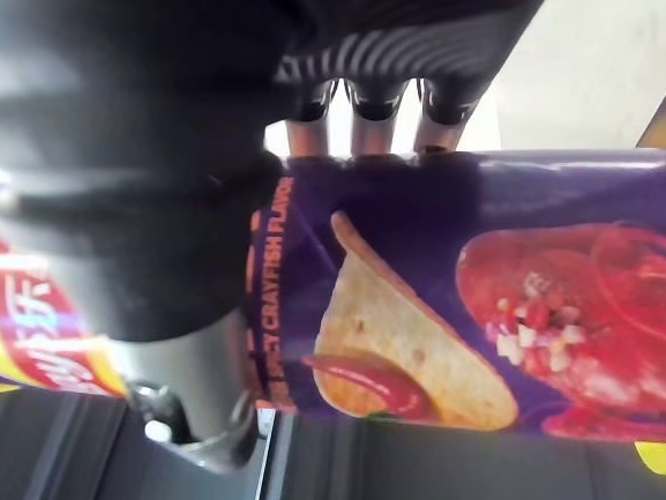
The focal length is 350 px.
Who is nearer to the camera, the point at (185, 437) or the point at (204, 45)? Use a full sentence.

Between the point at (204, 45) and the point at (185, 437), the nearer to the camera turns out to be the point at (204, 45).

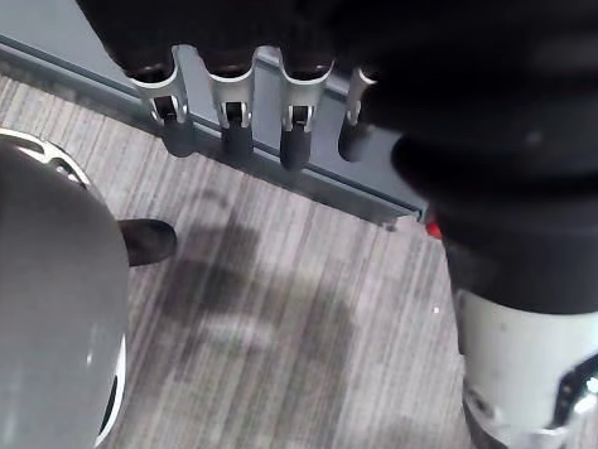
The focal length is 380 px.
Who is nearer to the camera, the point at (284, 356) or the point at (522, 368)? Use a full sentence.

Between the point at (522, 368) and the point at (284, 356), the nearer to the camera turns out to be the point at (522, 368).

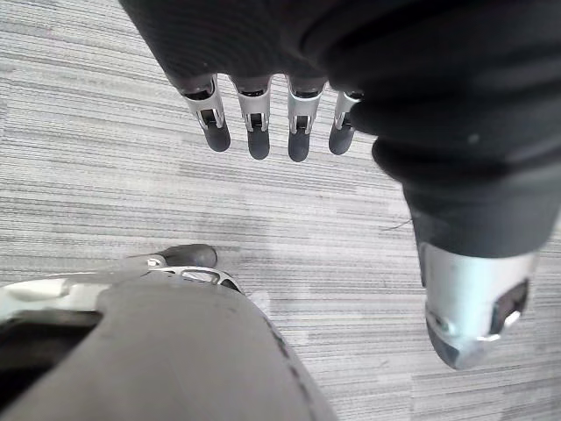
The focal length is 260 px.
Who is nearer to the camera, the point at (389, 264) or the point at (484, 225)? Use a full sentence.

Between the point at (484, 225) and the point at (389, 264), the nearer to the camera turns out to be the point at (484, 225).

